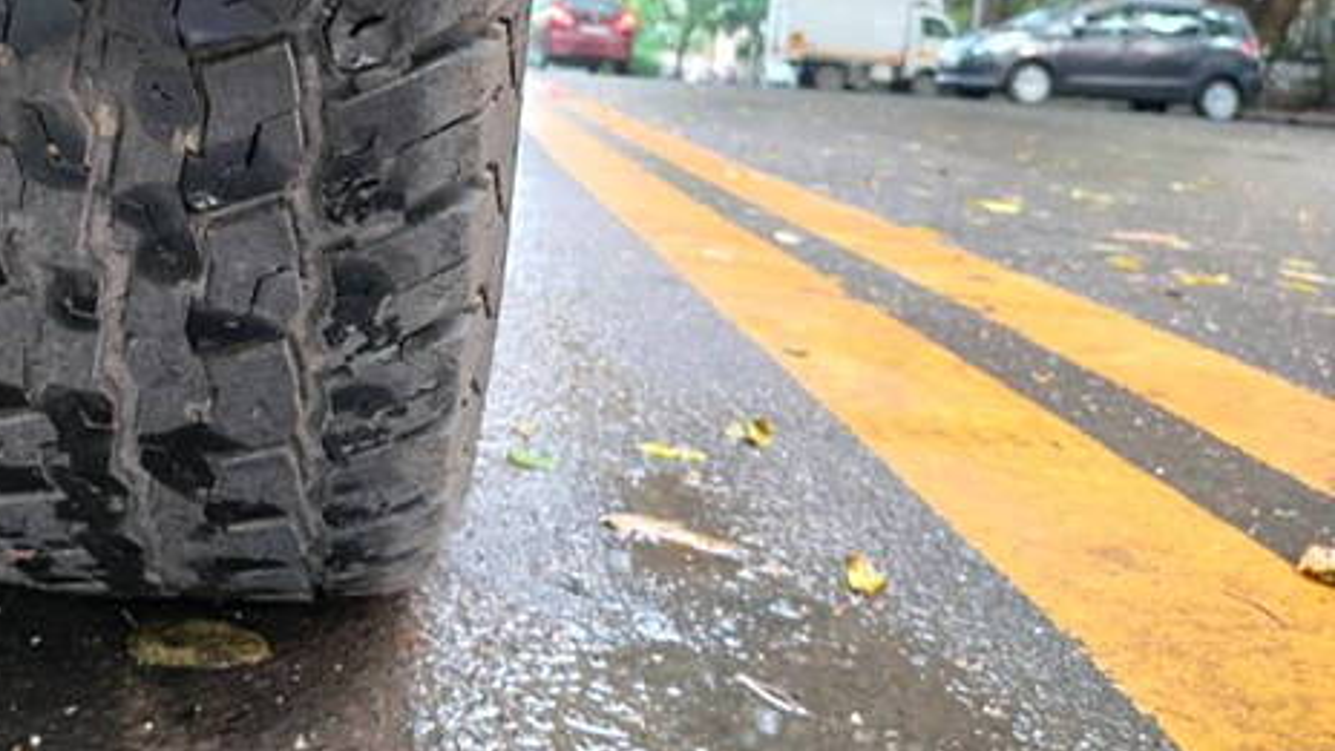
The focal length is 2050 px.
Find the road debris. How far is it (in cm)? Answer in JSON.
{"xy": [668, 533], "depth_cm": 117.2}
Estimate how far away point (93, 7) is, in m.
1.042
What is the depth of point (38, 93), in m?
1.045
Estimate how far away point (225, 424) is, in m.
1.071
